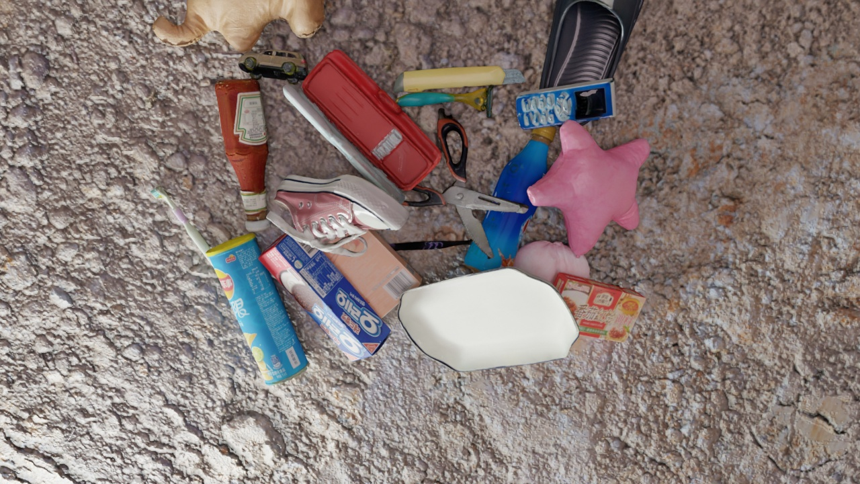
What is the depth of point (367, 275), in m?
0.868
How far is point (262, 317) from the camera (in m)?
0.846
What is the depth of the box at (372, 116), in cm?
77.9
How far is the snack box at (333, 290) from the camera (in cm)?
86.6
